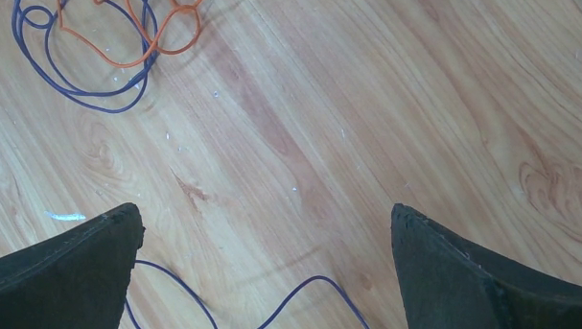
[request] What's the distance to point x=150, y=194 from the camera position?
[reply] 0.253 m
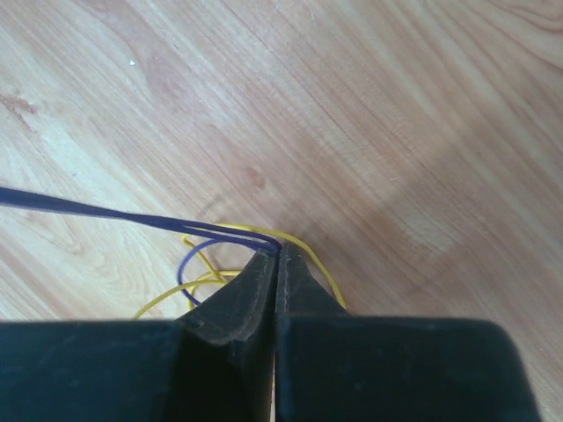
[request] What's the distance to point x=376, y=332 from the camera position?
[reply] 0.033 m
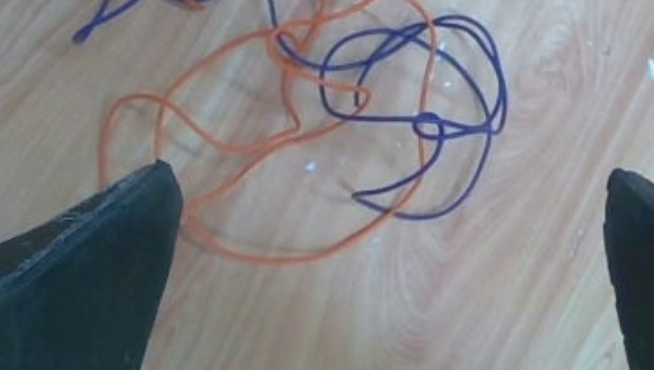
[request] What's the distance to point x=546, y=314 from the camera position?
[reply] 0.338 m
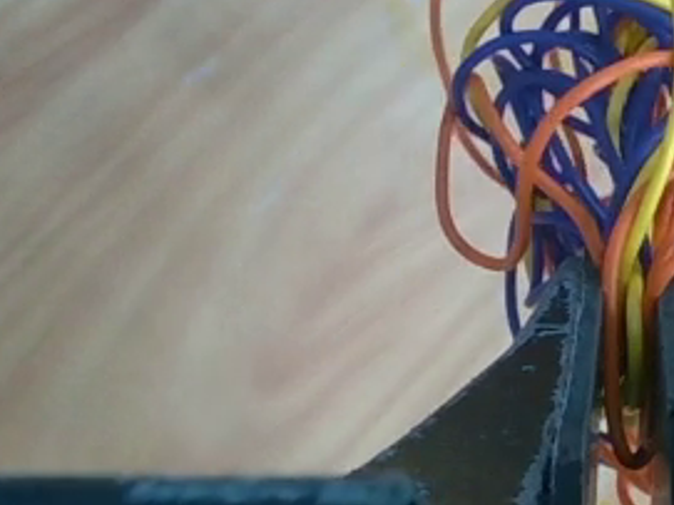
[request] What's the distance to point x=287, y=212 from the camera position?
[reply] 0.322 m
